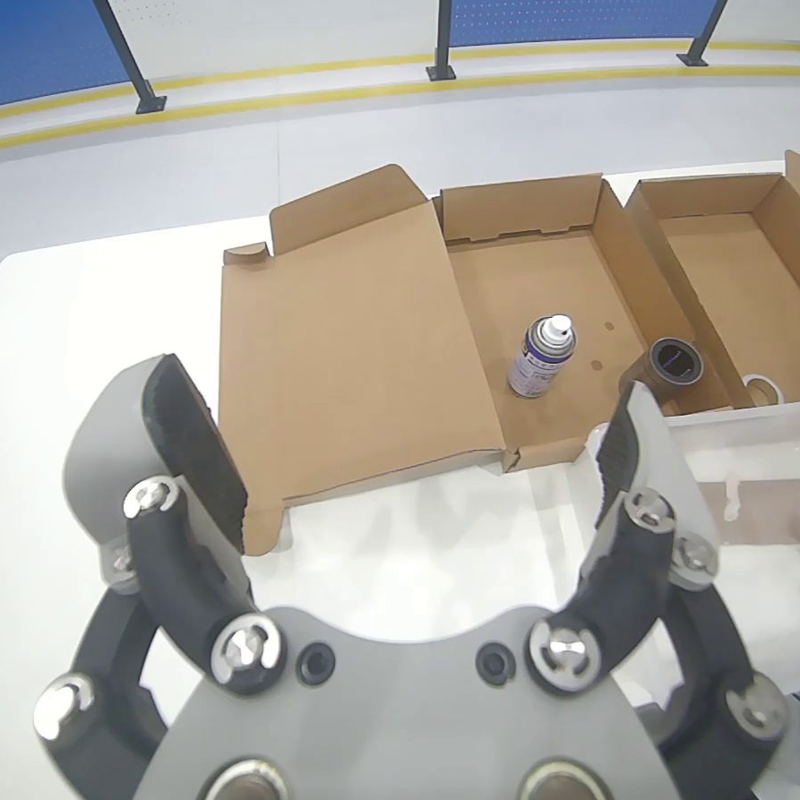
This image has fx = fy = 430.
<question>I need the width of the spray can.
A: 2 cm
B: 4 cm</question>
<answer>B</answer>
